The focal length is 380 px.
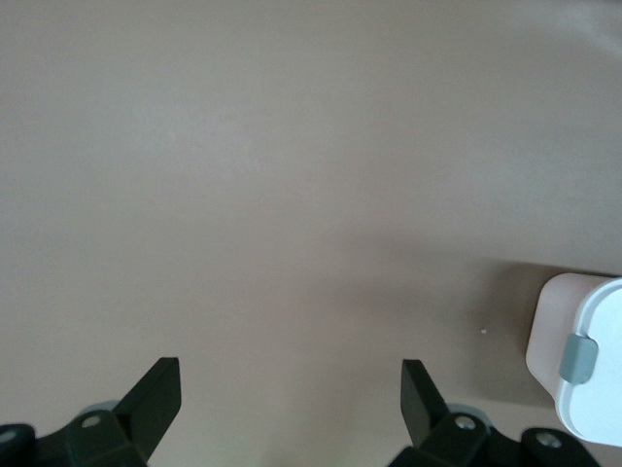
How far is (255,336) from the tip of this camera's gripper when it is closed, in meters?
0.52

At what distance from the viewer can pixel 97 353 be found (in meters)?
0.67

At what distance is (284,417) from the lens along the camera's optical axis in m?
0.68

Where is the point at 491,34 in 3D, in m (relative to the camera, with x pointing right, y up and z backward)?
(0.280, 0.321, -0.590)

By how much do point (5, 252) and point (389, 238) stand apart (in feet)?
2.17

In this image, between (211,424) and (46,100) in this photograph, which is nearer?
(46,100)

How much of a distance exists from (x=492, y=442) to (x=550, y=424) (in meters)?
0.75

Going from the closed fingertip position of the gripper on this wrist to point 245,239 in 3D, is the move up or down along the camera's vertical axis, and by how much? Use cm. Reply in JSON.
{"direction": "up", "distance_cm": 5.9}

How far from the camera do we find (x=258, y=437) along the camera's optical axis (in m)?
0.69

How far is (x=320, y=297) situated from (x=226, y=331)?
17.5cm

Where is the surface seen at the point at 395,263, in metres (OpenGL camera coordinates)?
(0.138, -0.043, -0.642)

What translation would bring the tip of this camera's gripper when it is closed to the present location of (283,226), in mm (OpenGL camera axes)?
(-41, 82, -471)

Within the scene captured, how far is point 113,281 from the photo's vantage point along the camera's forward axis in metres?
0.65

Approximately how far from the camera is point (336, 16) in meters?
0.59

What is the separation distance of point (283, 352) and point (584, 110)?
64.3 cm

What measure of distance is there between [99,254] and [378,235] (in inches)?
18.87

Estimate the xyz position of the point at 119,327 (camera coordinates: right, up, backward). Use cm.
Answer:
(-34.5, -15.9, -66.3)

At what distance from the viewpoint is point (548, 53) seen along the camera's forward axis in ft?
1.95

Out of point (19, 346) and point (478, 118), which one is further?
point (19, 346)

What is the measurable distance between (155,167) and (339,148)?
1.010ft

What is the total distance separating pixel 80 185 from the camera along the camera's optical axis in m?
0.63

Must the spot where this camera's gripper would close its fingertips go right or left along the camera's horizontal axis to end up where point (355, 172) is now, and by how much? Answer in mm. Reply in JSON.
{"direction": "right", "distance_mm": 78}

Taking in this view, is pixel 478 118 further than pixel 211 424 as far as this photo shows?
No

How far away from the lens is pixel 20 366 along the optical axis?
2.212 ft

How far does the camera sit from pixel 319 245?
63.9 cm
